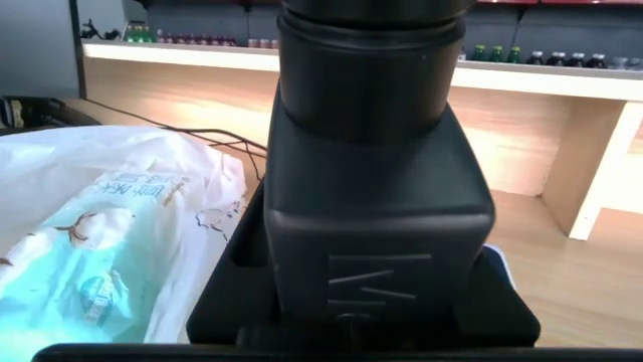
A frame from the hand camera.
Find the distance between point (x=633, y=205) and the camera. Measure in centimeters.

Approximately 43.2 cm

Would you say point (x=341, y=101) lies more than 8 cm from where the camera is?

No

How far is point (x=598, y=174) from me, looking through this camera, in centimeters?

Approximately 35.6 cm

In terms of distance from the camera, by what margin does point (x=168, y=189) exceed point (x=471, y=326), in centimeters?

Approximately 25.9 cm

